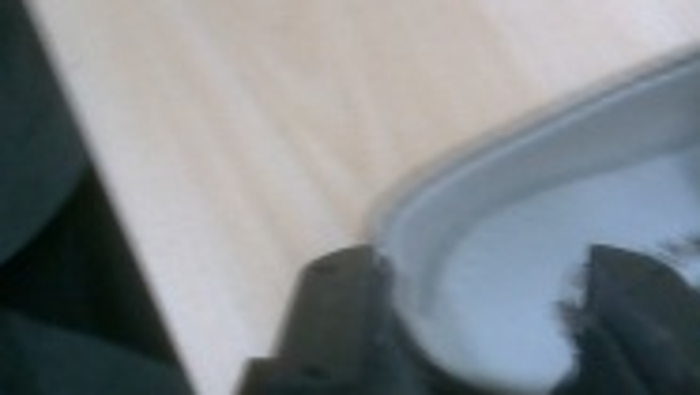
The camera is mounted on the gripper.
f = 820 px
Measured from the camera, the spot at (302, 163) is 221mm away.
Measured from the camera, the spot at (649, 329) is 82mm away.
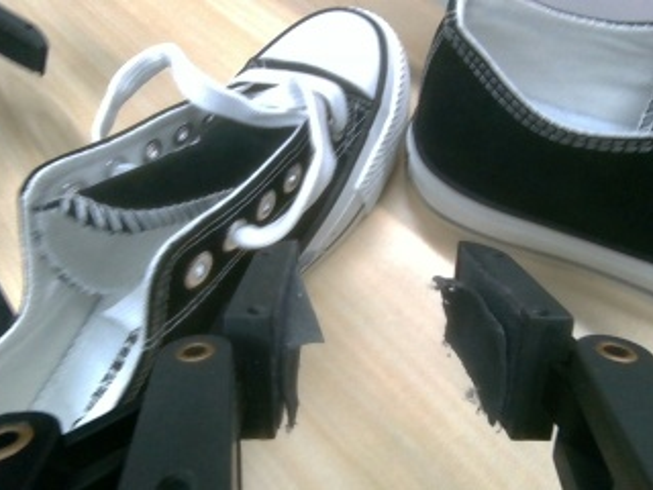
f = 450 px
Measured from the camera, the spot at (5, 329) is 329mm away.
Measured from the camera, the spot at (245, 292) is 80mm away.
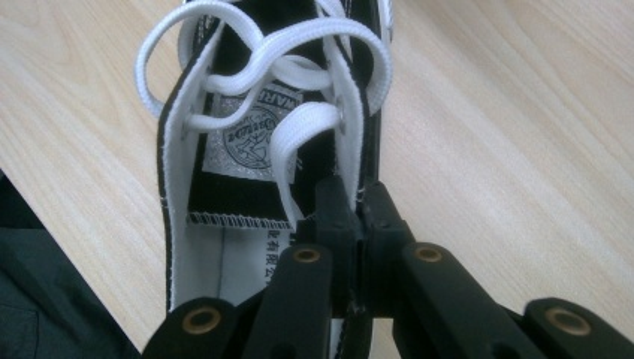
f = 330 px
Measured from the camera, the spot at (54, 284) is 234mm away.
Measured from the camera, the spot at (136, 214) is 170mm away.
